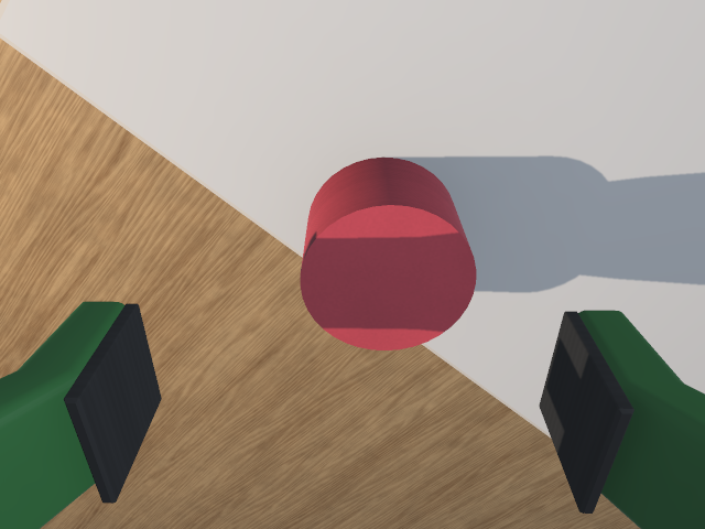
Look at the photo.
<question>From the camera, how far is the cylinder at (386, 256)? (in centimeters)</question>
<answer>Looks like 11.6 centimeters.</answer>
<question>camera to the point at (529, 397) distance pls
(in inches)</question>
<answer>7.0 inches.</answer>
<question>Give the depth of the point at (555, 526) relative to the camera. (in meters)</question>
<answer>Roughly 1.410 meters.</answer>
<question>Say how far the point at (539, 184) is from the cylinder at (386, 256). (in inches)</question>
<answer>Approximately 1.9 inches.</answer>
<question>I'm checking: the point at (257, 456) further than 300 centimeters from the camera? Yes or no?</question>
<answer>No</answer>
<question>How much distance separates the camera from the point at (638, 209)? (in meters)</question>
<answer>The depth is 0.140 meters.</answer>
